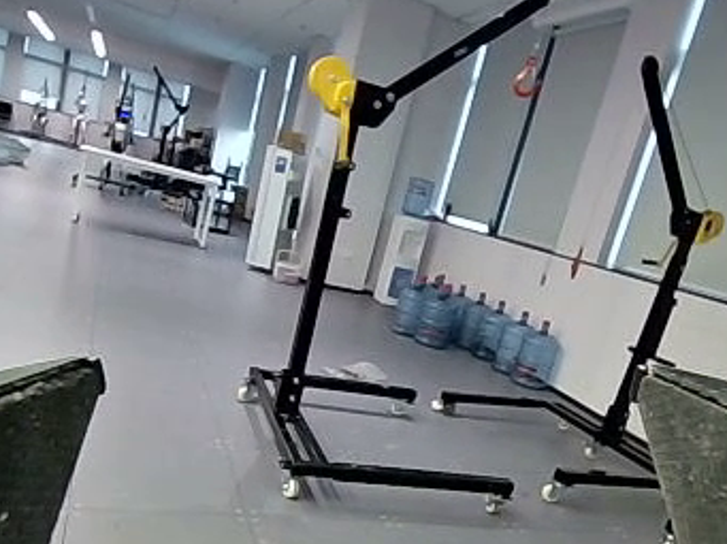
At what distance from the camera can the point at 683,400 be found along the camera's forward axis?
8.3 centimetres

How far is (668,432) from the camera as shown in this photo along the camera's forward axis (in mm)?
87

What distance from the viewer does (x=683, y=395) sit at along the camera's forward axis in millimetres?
83

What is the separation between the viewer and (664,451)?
0.290 ft

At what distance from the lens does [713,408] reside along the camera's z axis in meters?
0.08

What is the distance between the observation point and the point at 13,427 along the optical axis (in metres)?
0.08
